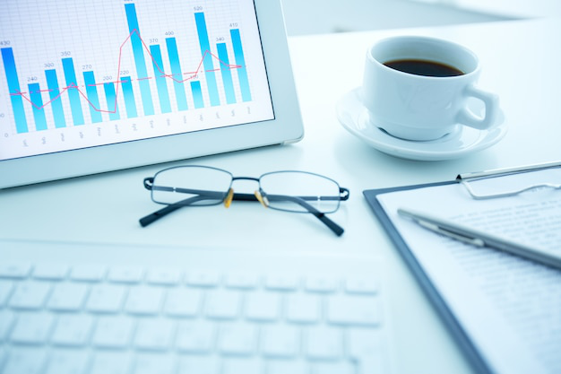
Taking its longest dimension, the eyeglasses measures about 14.6 centimetres.
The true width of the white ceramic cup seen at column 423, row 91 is 10.1 centimetres.
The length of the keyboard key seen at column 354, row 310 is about 2.9 centimetres.
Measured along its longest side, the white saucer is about 12.5 centimetres.
